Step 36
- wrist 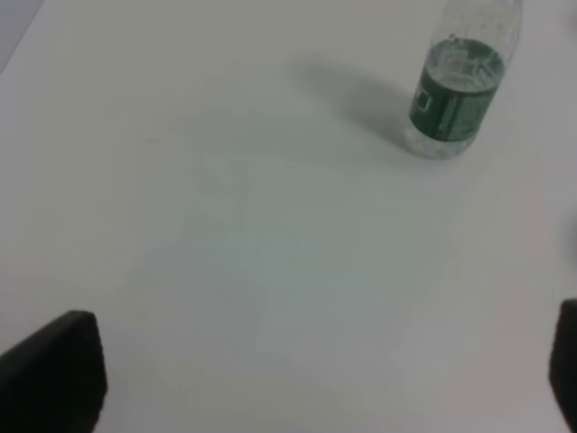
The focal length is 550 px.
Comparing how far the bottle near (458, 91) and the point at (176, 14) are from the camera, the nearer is the bottle near (458, 91).
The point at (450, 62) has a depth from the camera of 0.36 metres.
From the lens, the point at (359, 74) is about 0.49 metres away.
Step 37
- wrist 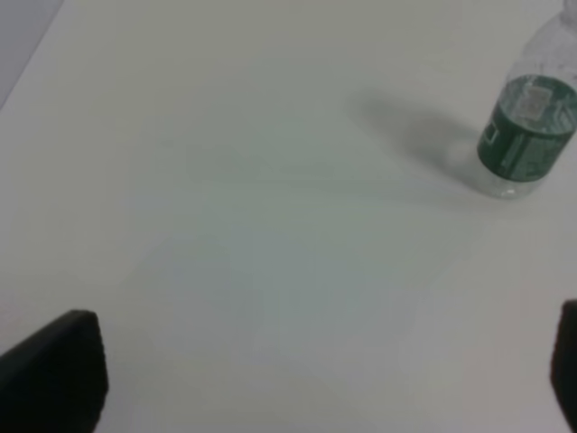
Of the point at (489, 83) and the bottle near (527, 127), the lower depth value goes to the bottle near (527, 127).
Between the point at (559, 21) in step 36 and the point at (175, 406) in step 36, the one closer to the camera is the point at (175, 406) in step 36.
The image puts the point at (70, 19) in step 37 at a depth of 0.53 metres.
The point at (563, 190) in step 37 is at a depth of 0.41 metres.
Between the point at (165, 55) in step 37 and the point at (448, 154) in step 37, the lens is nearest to the point at (448, 154) in step 37.
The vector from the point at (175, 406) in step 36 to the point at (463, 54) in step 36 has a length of 0.27 metres.
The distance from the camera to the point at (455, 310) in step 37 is 0.34 metres.
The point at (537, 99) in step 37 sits 0.34 metres from the camera.
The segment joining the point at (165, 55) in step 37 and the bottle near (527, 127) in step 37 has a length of 0.32 metres.
